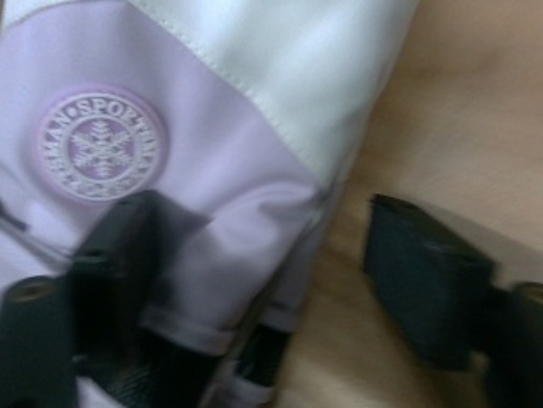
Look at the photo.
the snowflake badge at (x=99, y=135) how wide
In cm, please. I'd put it at 3.5 cm.
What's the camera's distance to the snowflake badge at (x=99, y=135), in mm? Roughly 99 mm from the viewpoint.
